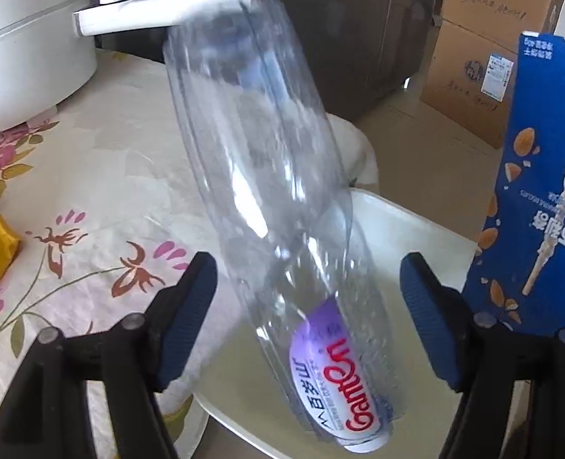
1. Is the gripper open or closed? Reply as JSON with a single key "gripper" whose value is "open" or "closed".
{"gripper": "open"}
2. Any idea how far the floral tablecloth near (80, 182) is from the pale bin near (424, 223)?
The floral tablecloth near (80, 182) and the pale bin near (424, 223) are 29 cm apart.
3. The spot at (447, 215) closer than the pale bin near (424, 223)?
no
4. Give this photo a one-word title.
Bottle
5. Can you tell how much farther the camera is from the spot at (453, 46) than from the spot at (350, 366)?
The distance from the camera to the spot at (453, 46) exceeds that to the spot at (350, 366) by 62 cm.
6. Distance of the floral tablecloth near (80, 182) from the lens?
The floral tablecloth near (80, 182) has a depth from the camera of 21 cm.
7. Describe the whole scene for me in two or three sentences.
A clear plastic bottle with a purple and red label is tilted upside down between two black gripper fingers, above a pale, open container. To the left is a surface covered with a white cloth printed with flowers, with a bit of something yellow at the edge. A blue package decorated with almonds is on the right, and cardboard boxes sit on the floor in the background.
